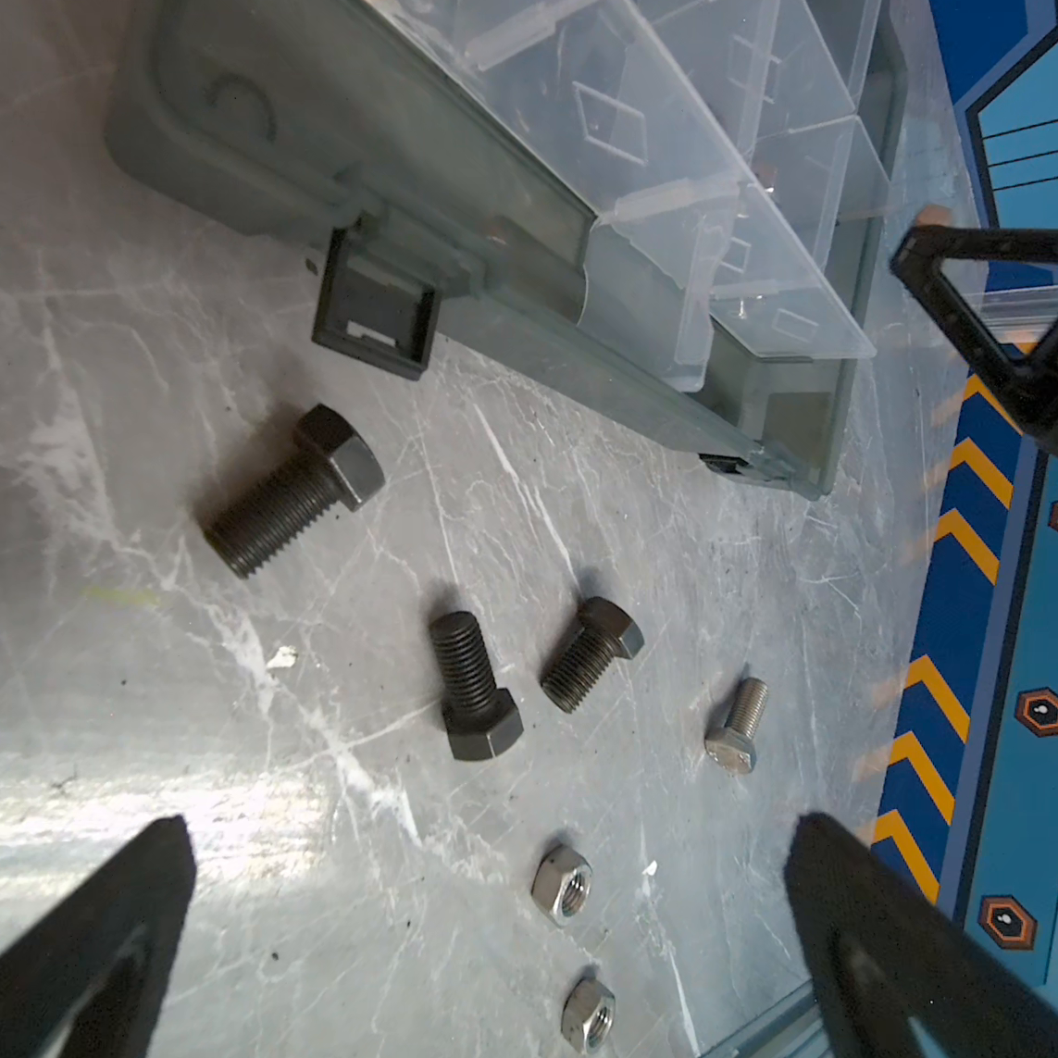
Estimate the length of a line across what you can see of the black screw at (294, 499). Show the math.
Real size ≈ 4.0 cm
Edge pixels: (228, 566), (359, 435)
Size in the image = √((359 - 228)² + (566 - 435)²) = 185 px
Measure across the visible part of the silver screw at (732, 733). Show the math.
Real size ≈ 4.8 cm
Edge pixels: (726, 769), (743, 679)
Size in the image = √((743 - 726)² + (769 - 679)²) = 92 px
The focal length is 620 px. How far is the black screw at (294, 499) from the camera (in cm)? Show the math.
Distance = focal length × real size / size in the image = 620 × 4.0 / 185 = 13.4 cm
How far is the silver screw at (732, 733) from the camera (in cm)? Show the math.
Distance = focal length × real size / size in the image = 620 × 4.8 / 92 = 32.3 cm
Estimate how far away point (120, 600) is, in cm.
13.8
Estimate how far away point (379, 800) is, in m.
0.194
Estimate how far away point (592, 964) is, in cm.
29.3
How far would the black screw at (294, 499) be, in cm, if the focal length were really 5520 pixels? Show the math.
Distance = focal length × real size / size in the image = 5520 × 4.0 / 185 = 119.4 cm
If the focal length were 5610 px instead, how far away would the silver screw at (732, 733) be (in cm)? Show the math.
Distance = focal length × real size / size in the image = 5610 × 4.8 / 92 = 292.7 cm
